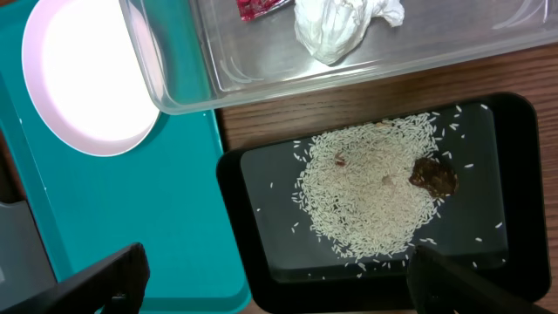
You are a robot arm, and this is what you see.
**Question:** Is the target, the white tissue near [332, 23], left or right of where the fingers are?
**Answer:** Right.

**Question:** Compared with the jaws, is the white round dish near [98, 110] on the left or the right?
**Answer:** Left.

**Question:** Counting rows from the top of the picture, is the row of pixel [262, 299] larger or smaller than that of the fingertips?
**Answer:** Larger.

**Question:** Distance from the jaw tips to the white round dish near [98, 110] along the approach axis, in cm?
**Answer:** 26.0 centimeters.

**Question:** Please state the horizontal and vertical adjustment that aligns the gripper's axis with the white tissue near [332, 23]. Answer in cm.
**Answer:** 4.2 centimeters to the right and 7.4 centimeters up.

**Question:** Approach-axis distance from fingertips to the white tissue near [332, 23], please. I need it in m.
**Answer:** 0.166 meters.

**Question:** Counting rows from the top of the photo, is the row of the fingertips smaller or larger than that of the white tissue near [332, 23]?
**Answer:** Larger.

